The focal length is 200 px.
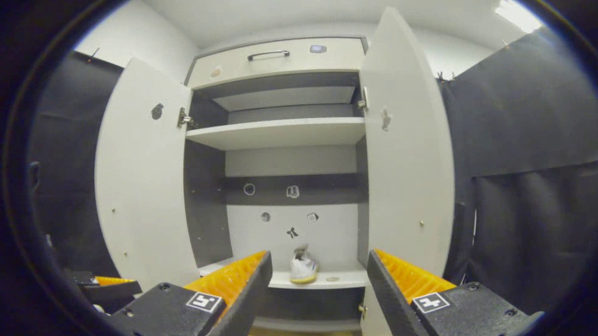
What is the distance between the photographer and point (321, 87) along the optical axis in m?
0.543

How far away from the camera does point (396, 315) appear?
0.061 metres

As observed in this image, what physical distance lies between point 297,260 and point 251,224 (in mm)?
316

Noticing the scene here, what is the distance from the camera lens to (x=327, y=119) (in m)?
0.419

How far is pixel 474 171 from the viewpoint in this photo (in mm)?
744

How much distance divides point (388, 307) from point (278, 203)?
2.088ft

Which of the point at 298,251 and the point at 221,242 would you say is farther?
the point at 221,242

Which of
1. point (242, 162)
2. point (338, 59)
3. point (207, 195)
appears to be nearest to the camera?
point (338, 59)

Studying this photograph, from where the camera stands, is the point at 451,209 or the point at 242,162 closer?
the point at 451,209

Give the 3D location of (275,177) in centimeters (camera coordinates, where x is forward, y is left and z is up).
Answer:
(70.6, 8.6, -3.8)

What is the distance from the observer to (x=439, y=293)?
0.056 metres

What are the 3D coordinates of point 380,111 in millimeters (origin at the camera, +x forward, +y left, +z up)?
(306, -140, 115)

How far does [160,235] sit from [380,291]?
1.467ft

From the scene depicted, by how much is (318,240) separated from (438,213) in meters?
0.581

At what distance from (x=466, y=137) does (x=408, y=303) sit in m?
1.203

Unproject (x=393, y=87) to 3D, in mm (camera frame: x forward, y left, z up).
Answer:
(236, -133, 136)

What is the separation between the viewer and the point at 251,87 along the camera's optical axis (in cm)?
51.5

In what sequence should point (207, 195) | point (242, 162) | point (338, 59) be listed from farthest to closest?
1. point (242, 162)
2. point (207, 195)
3. point (338, 59)

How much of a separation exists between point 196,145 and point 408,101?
21.48 inches

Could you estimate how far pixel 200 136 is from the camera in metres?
0.475

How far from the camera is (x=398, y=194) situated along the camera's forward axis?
0.247 metres

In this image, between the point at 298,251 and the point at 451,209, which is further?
the point at 298,251

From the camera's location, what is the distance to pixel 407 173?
220 mm
